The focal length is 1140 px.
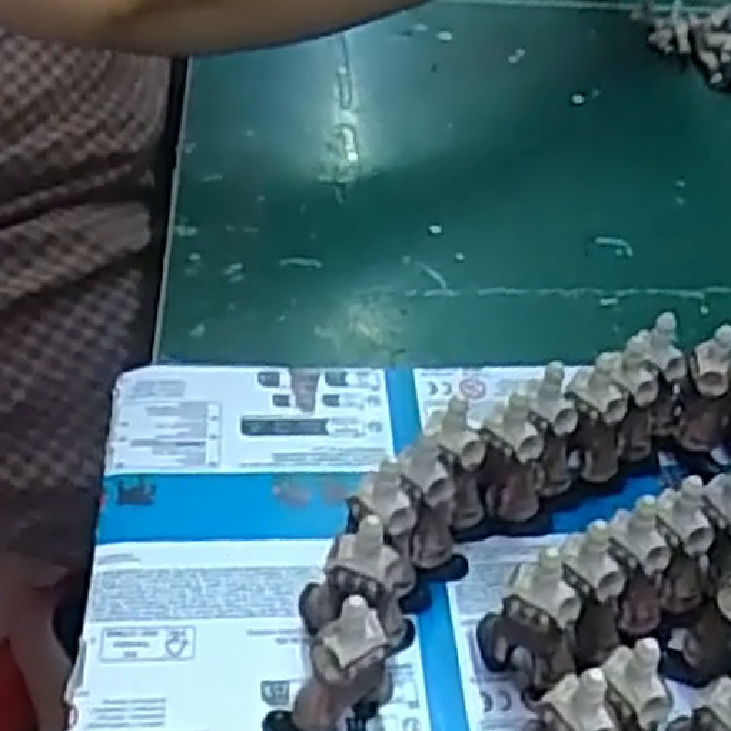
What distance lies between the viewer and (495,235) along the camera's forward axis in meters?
0.553

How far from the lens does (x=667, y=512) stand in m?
0.361

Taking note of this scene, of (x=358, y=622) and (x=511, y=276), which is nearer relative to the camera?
(x=358, y=622)

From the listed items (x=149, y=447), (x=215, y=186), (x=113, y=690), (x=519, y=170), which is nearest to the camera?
(x=113, y=690)

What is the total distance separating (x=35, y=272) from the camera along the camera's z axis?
2.285 feet

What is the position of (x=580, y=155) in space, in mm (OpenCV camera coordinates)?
(119, -117, 622)

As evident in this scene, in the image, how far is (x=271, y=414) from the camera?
446 millimetres

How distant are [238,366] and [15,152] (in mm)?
317

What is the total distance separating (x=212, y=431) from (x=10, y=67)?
38.0cm

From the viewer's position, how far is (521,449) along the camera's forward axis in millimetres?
386

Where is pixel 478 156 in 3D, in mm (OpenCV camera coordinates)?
(62, -114, 619)

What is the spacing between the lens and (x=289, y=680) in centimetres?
36.2

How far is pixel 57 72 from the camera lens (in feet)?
2.414

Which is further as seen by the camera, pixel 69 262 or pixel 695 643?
pixel 69 262

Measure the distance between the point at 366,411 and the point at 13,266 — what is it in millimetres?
331

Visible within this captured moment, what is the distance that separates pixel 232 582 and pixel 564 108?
1.226ft

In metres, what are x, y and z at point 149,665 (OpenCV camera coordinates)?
(-0.067, 0.094, 0.362)

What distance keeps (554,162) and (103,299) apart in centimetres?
28.9

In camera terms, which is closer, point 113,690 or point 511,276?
point 113,690

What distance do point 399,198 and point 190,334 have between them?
157 mm

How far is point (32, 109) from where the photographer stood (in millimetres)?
718

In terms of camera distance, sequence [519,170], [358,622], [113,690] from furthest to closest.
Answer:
[519,170] > [113,690] > [358,622]

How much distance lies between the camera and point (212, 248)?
0.525 metres
